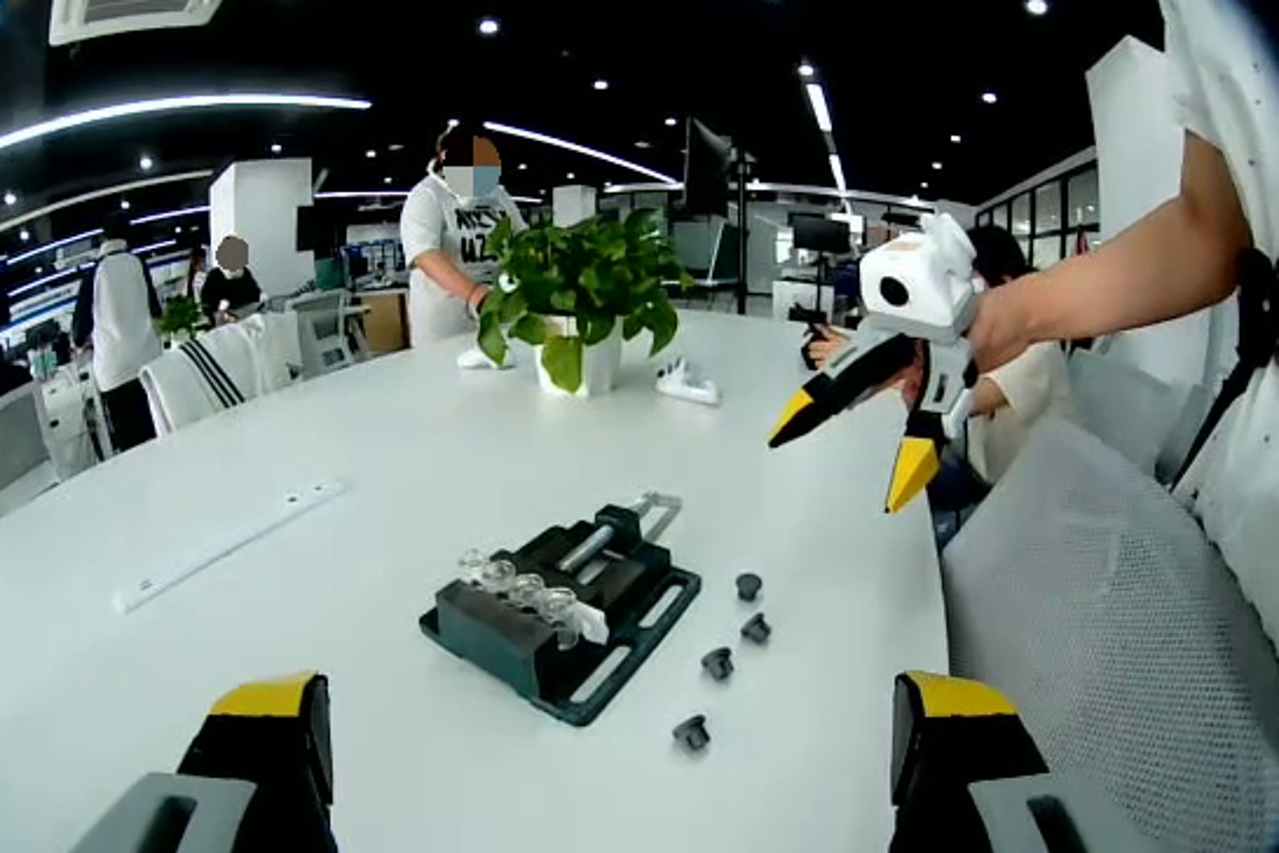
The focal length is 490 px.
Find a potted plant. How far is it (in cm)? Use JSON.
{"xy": [579, 289], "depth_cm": 69.4}
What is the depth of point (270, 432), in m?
0.67
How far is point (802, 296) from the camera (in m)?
3.76
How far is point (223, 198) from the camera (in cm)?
352.2
